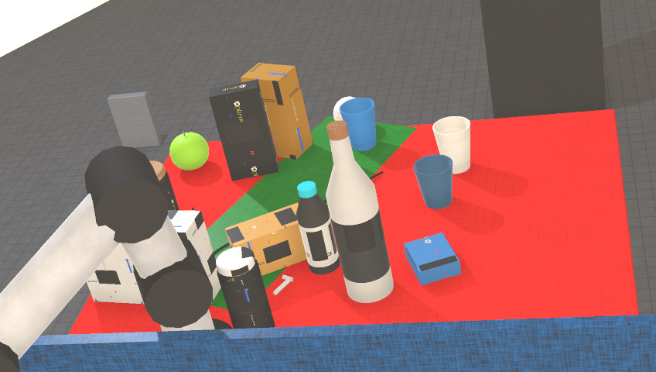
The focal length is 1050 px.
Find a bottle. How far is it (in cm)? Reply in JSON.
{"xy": [316, 230], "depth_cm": 168.8}
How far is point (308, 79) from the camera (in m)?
4.389
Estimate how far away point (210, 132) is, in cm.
414.3
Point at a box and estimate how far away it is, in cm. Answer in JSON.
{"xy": [432, 259], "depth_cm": 166.5}
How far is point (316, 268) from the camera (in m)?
1.731
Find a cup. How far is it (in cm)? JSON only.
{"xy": [454, 141], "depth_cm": 187.5}
